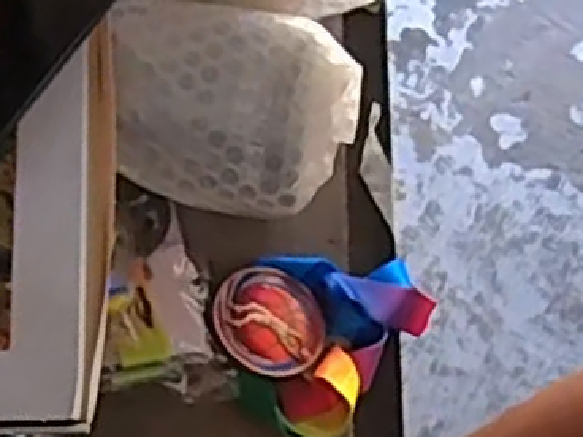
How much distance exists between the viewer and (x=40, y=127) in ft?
1.37

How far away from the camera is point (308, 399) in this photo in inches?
22.10

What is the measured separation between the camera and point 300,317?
576 millimetres

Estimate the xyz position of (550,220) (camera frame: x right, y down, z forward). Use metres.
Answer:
(0.353, 0.003, 1.470)

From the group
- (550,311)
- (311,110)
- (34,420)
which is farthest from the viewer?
(550,311)

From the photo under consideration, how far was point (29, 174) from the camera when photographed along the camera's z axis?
1.343 ft

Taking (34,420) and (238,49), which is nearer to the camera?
(34,420)

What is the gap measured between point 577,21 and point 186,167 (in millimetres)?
1186

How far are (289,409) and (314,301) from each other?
6.2 centimetres

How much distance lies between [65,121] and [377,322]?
9.52 inches

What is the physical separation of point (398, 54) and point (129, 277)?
1025 millimetres

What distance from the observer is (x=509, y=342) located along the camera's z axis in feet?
4.65

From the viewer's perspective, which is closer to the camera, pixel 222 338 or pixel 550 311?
pixel 222 338

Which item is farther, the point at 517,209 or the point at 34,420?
the point at 517,209

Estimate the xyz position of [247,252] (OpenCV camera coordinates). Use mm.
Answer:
(-25, 19, 594)

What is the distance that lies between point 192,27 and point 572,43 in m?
1.16

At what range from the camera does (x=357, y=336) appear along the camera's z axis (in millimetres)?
590

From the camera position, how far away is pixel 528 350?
142.1cm

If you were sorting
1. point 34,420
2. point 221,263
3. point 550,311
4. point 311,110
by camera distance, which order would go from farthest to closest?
point 550,311
point 221,263
point 311,110
point 34,420

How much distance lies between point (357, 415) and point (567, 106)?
1.03 metres

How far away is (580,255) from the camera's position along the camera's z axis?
146.1 centimetres

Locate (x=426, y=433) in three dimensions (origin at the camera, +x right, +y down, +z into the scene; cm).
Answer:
(17.3, 27.5, 136.6)

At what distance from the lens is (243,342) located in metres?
0.56
